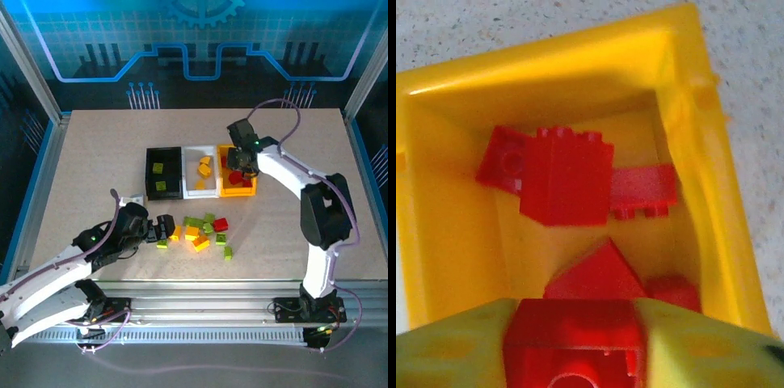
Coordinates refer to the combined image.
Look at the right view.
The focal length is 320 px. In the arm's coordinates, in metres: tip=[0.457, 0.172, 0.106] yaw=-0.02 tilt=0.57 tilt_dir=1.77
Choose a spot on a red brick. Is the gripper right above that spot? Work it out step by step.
Red brick: pixel (573, 327)
Going straight down, the gripper lands at: (574, 314)
Gap right in the image: about 0.002 m
Gap up in the image: about 0.000 m
Image right, in the arm's axes = (cos(yaw), sin(yaw)) = (cos(-0.02), sin(-0.02)) = (1.000, -0.020)
Image up, in the arm's axes = (-sin(yaw), cos(yaw)) = (0.020, 1.000)
Move = gap right * image right + gap up * image up = 0.002 * (1.000, -0.020) + 0.000 * (0.020, 1.000) = (0.002, 0.000) m
New position = tip + move = (0.457, 0.172) + (0.002, 0.000) = (0.459, 0.172) m
Distance to move = sqrt(0.002^2 + 0.000^2) = 0.002 m
Lined up (within 0.02 m)? 0.002 < 0.02, so yes
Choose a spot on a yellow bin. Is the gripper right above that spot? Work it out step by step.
Yellow bin: pixel (537, 69)
Going straight down, the gripper lands at: (574, 314)
Gap right in the image: about -0.015 m
Gap up in the image: about 0.084 m
Image right, in the arm's axes = (cos(yaw), sin(yaw)) = (cos(-0.02), sin(-0.02)) = (1.000, -0.020)
Image up, in the arm's axes = (-sin(yaw), cos(yaw)) = (0.020, 1.000)
Move = gap right * image right + gap up * image up = -0.015 * (1.000, -0.020) + 0.084 * (0.020, 1.000) = (-0.013, 0.084) m
New position = tip + move = (0.457, 0.172) + (-0.013, 0.084) = (0.444, 0.256) m
Distance to move = sqrt((-0.013)^2 + 0.084^2) = 0.085 m
Lined up (within 0.02 m)? 0.085 >= 0.02, so no
